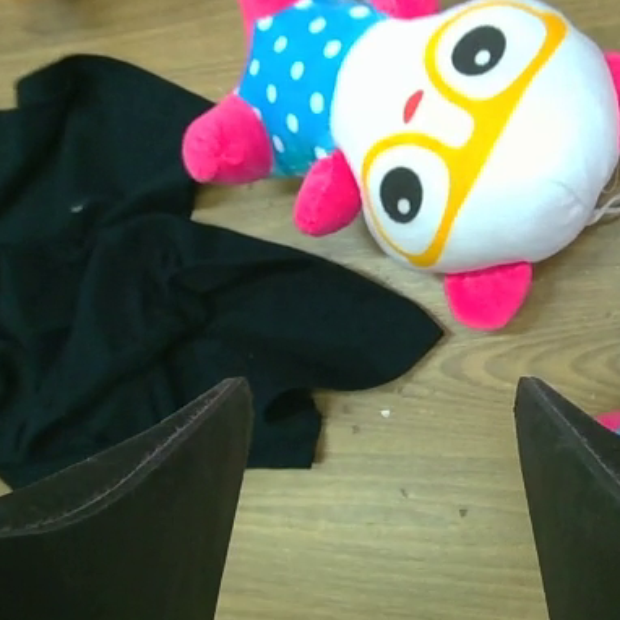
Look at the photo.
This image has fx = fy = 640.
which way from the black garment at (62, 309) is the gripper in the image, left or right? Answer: right
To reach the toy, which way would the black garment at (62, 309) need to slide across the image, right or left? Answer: right
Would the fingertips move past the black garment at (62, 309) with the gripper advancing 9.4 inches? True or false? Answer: true
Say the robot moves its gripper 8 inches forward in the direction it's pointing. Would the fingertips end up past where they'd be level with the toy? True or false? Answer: true
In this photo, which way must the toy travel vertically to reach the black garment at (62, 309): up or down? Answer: down
